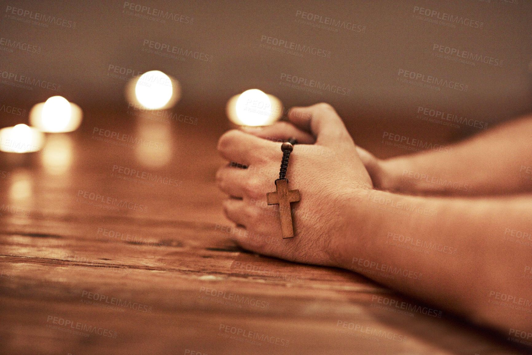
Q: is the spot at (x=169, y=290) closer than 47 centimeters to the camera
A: yes
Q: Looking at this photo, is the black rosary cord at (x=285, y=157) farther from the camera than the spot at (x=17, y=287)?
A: yes
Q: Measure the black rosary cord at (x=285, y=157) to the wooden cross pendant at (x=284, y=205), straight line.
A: The distance from the black rosary cord at (x=285, y=157) to the wooden cross pendant at (x=284, y=205) is 34 millimeters.
